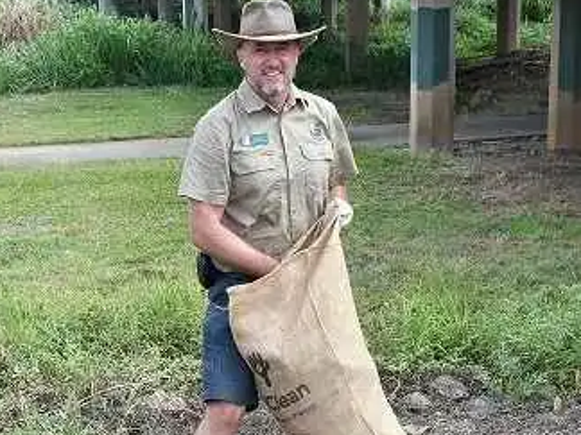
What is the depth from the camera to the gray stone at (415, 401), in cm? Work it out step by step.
Edges: (403, 402), (430, 402)
True size parallel to the image plane ≈ 12.1 cm
Apparent size = 430 − 403 = 27 px
Focal length ≈ 1310 px
Depth = focal length × true size ÷ apparent size = 1310 × 12.1 ÷ 27 = 587.1 cm
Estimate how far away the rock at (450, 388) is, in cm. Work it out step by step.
Edges: (433, 379), (468, 397)
True size parallel to the image plane ≈ 17.2 cm
Apparent size = √((468 − 433)² + (397 − 379)²) = 39 px
Depth = focal length × true size ÷ apparent size = 1310 × 17.2 ÷ 39 = 577.7 cm
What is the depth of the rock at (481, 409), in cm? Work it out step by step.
Edges: (466, 408), (496, 408)
True size parallel to the image plane ≈ 13.2 cm
Apparent size = 496 − 466 = 30 px
Depth = focal length × true size ÷ apparent size = 1310 × 13.2 ÷ 30 = 576.4 cm
